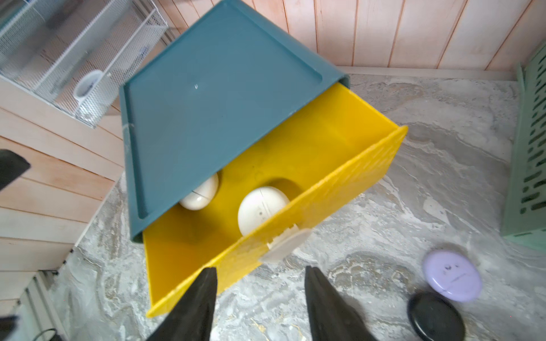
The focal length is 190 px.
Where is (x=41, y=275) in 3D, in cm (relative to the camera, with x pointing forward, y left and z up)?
(51.5, 59.9, -27.2)

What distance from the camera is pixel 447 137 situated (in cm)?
28.9

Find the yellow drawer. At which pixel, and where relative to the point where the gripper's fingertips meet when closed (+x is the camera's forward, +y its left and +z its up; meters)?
(354, 176), offset (0.027, -0.058, 0.045)

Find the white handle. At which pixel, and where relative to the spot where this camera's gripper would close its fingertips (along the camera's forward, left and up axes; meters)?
(285,246), offset (0.044, -0.016, -0.003)

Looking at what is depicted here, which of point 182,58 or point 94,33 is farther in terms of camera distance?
point 94,33

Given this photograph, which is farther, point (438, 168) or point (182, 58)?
point (438, 168)

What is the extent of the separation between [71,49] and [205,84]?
0.425m

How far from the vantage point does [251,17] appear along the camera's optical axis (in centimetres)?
19.6

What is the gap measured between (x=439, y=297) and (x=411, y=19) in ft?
1.283

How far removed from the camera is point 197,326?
70mm

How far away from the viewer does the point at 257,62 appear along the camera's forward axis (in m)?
0.169

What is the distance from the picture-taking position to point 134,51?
487 millimetres

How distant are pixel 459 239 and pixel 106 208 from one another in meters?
0.736

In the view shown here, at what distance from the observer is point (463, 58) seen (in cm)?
32.8

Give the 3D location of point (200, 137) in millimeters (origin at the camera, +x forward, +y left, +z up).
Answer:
(159, 51, 24)

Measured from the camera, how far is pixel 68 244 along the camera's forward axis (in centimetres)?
55.4

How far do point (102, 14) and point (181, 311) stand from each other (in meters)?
0.593

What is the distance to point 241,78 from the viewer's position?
17.0 cm

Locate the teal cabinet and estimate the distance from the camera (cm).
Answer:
(221,97), 17.0 cm
